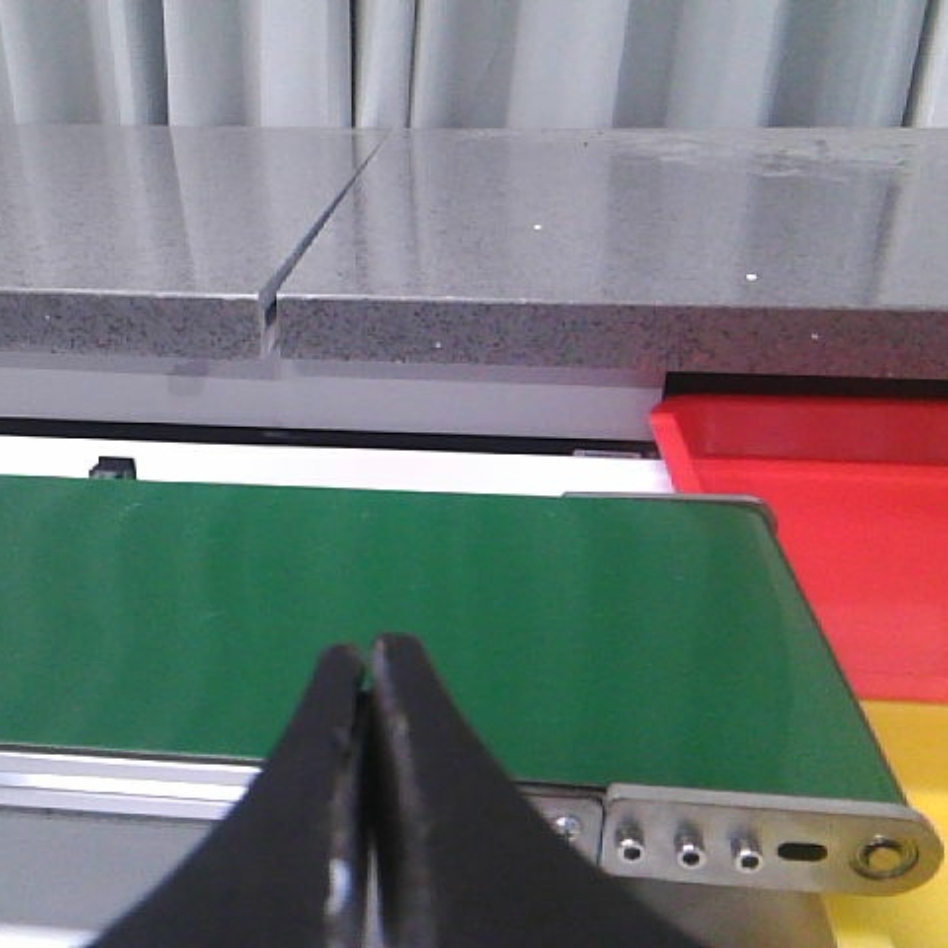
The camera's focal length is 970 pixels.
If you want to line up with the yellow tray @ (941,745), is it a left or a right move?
Right.

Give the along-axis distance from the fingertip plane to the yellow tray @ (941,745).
177 mm.

